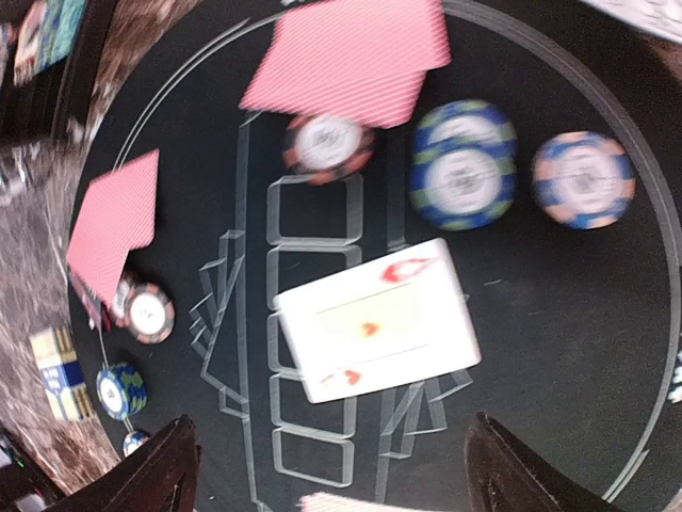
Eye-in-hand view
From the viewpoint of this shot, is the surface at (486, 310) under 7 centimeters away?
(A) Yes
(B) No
(B) No
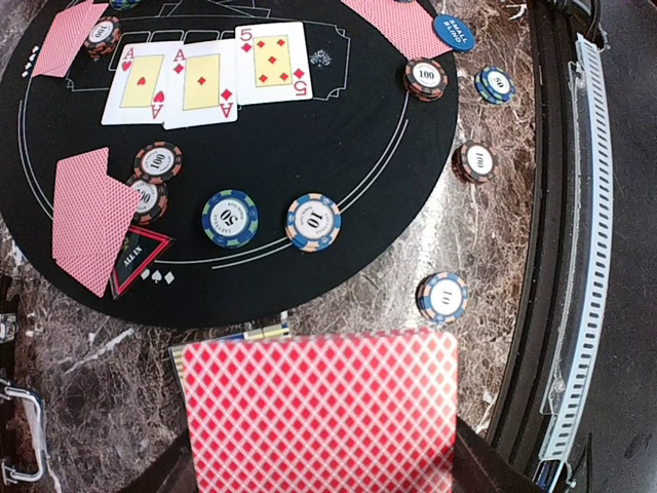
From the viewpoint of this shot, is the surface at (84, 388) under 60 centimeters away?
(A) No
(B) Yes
(B) Yes
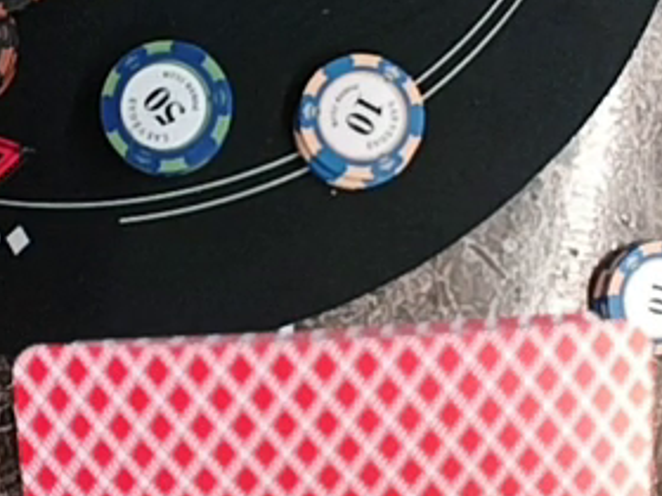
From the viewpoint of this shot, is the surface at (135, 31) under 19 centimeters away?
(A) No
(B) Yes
(A) No
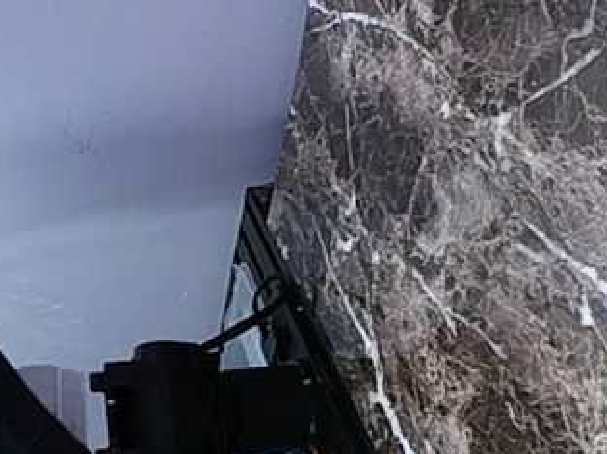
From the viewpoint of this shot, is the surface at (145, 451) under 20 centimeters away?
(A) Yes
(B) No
(B) No
